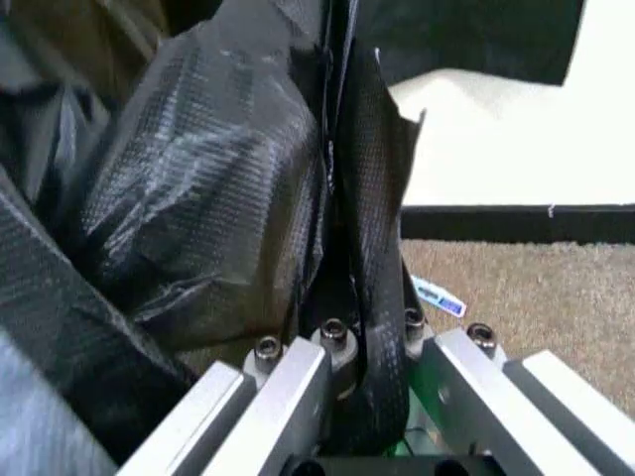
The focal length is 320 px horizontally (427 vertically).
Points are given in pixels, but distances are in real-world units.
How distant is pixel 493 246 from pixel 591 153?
14.6 cm

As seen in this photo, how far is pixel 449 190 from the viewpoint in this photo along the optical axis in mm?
485

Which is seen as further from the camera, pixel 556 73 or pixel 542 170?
pixel 542 170

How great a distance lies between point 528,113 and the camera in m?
0.40

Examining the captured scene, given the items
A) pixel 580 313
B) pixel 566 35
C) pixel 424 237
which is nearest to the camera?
pixel 566 35

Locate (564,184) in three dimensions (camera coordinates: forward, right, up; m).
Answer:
(0.429, 0.338, 0.057)

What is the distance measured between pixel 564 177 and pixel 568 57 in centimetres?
15.6

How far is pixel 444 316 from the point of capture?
446 millimetres

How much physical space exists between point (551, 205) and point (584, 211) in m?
0.04

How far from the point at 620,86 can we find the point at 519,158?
0.356ft

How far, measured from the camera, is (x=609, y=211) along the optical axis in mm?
426

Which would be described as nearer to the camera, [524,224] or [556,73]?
[556,73]

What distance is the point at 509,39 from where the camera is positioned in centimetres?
32.7

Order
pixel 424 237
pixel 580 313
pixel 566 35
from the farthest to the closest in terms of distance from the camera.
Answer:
pixel 424 237 > pixel 580 313 > pixel 566 35

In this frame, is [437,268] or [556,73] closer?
[556,73]

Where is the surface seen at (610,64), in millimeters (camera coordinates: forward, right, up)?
(345, 322, 143)

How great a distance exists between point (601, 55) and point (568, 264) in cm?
20.4

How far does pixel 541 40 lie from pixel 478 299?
24.8cm

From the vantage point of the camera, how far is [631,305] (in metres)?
0.39

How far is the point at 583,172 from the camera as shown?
41.2 centimetres

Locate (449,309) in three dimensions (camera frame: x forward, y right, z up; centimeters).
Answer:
(45.1, 19.1, -7.3)

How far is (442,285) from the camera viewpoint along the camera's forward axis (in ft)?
1.56

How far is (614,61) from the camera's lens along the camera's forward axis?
342 millimetres
